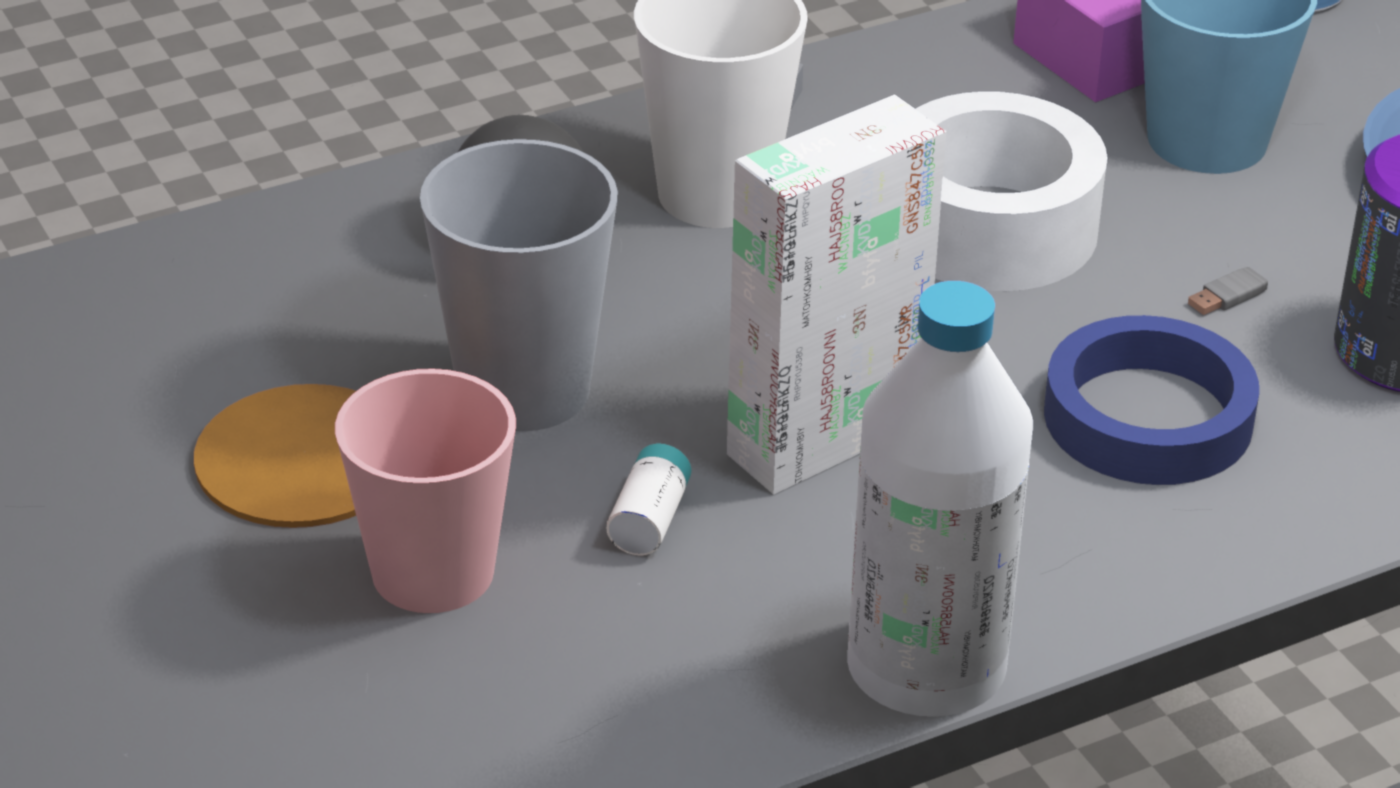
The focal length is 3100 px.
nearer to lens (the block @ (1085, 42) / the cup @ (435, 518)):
the cup
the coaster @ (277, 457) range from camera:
145 cm
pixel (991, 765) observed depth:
233 cm
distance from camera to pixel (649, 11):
158 cm
